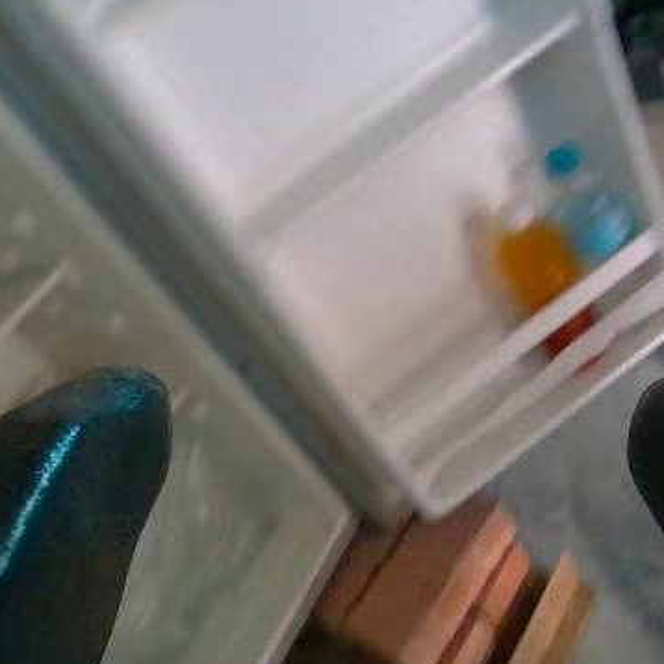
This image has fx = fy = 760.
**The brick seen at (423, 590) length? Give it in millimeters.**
192

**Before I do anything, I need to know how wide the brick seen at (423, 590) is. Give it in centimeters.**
10.0

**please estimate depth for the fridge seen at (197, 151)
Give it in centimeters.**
57.9

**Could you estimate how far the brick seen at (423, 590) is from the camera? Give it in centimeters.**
77.3

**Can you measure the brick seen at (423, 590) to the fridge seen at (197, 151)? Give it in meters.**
0.480

